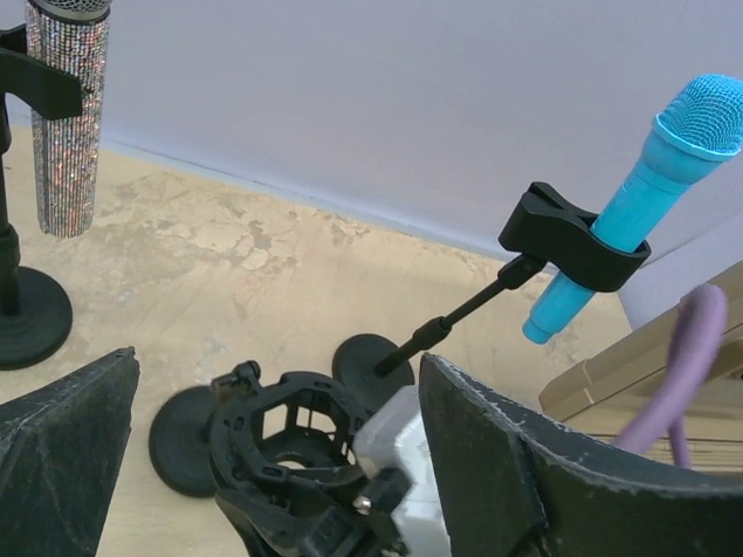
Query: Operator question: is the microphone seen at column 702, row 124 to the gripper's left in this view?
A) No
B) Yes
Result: A
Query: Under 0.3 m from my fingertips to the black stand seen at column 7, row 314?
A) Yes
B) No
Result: B
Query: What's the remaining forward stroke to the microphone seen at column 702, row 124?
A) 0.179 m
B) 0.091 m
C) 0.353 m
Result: A
